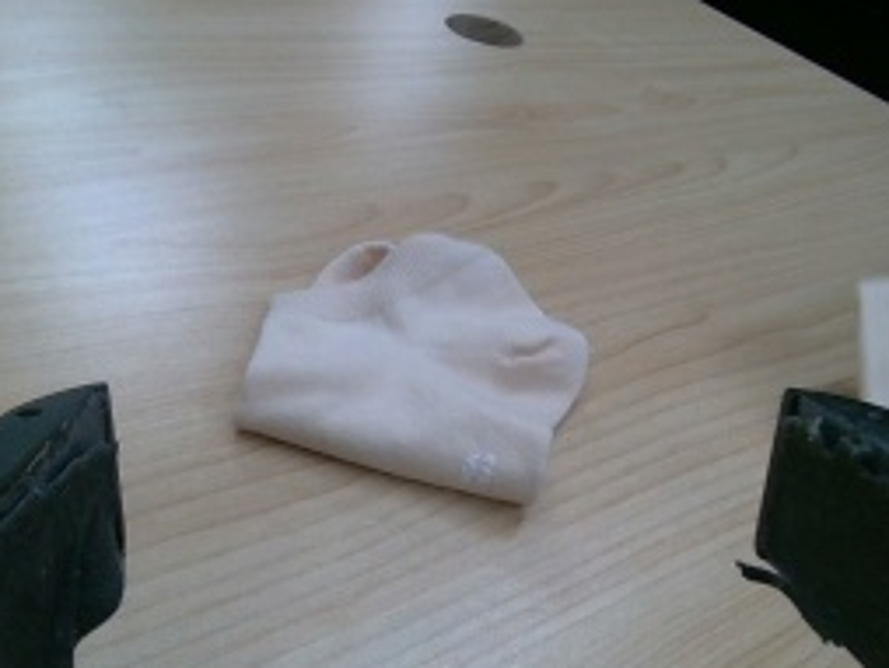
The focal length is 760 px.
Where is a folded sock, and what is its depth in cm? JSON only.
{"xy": [418, 365], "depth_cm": 21.1}
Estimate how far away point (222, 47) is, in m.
0.37
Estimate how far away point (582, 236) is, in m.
0.31
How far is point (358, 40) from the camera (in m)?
0.41
